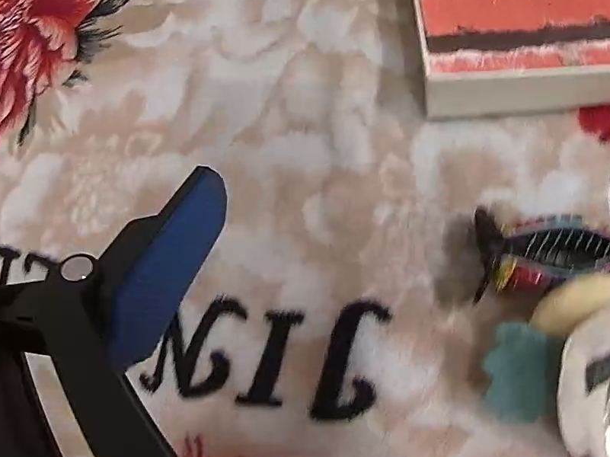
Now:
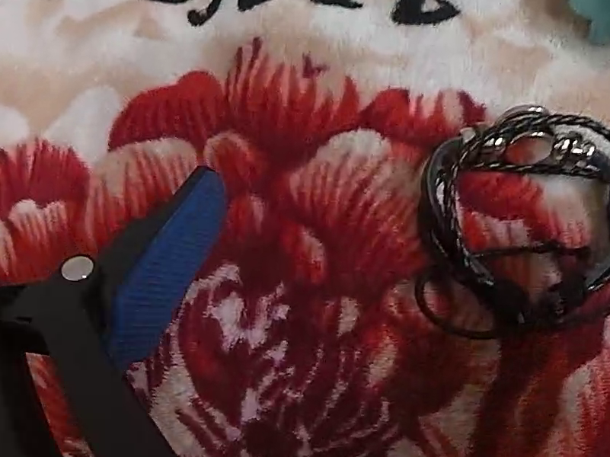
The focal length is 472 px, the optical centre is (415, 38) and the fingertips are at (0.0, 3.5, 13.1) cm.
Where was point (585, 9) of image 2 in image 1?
[498, 406]
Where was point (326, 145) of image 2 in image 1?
out of view
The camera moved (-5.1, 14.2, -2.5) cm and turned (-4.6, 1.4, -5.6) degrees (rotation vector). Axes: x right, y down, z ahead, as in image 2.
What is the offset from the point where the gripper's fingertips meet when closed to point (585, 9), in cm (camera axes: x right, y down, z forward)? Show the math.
In image 1: (498, 406)
Lens distortion: too large to triangulate
Depth by eye ≈ 17.7 cm
Right of the camera ≈ 6.7 cm
Down from the camera ≈ -1.2 cm
Offset = (right, down, depth) - fingertips = (6.7, -1.2, 17.7) - (0.0, 3.5, 13.1) = (6.7, -4.7, 4.6) cm
Between the fingers? no
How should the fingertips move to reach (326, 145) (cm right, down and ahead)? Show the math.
In image 1: out of view, so can't triangulate
Depth by eye ≈ 13.9 cm
Right of the camera = (x - centre x) · depth / focal length = (326 - 415) · 13.9 / 472 = -2.6 cm
Down from the camera = (y - centre y) · depth / focal length = (145 - 38) · 13.9 / 472 = 3.2 cm
Offset = (right, down, depth) - fingertips = (-2.6, 3.2, 13.9) - (0.0, 3.5, 13.1) = (-2.6, -0.3, 0.8) cm
Between the fingers? maybe
